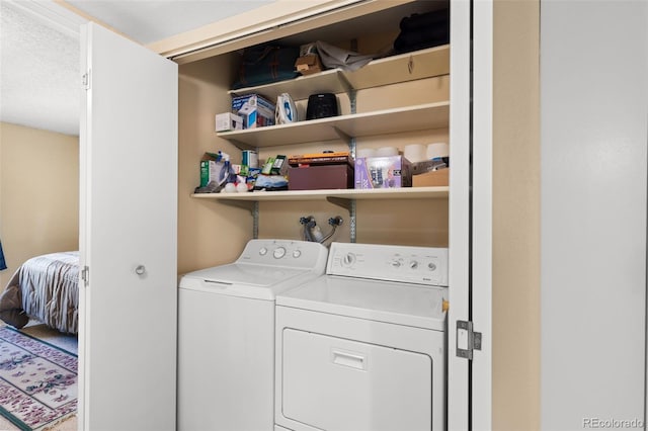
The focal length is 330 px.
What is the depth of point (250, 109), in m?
2.078
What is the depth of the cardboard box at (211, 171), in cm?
198.0
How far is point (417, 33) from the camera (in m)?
1.637
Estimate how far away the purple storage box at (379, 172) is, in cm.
159.8
